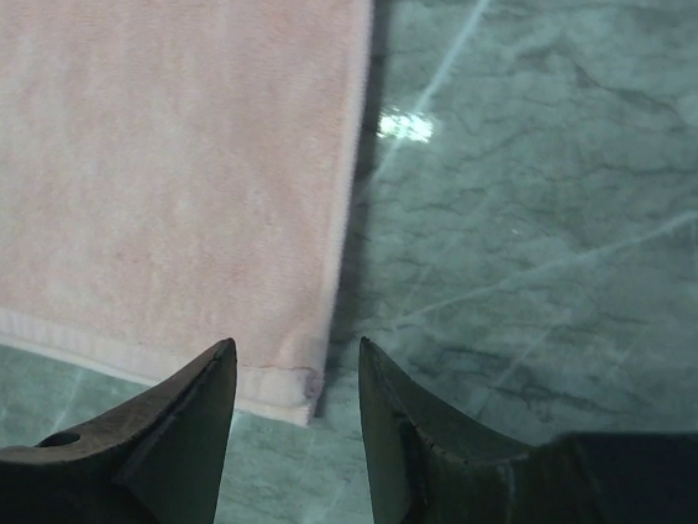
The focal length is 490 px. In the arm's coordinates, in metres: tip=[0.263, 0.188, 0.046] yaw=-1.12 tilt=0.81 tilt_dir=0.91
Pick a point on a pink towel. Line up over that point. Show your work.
Pink towel: pixel (131, 167)
Where the gripper would land: (336, 330)
Offset right in the picture ≈ -0.089 m
Offset up in the picture ≈ 0.061 m
Picture right, in the arm's axes = (cos(yaw), sin(yaw)) = (cos(-1.12), sin(-1.12)) = (0.436, -0.900)
Picture up, in the arm's axes = (-sin(yaw), cos(yaw)) = (0.900, 0.436)
Move = offset right * picture right + offset up * picture up = -0.089 * (0.436, -0.900) + 0.061 * (0.900, 0.436) = (0.016, 0.107) m
Target = tip + move = (0.263, 0.188) + (0.016, 0.107) = (0.279, 0.295) m
Distance to move = sqrt(0.016^2 + 0.107^2) = 0.108 m
Lined up before the move (within 0.02 m)? 0.108 >= 0.02, so no
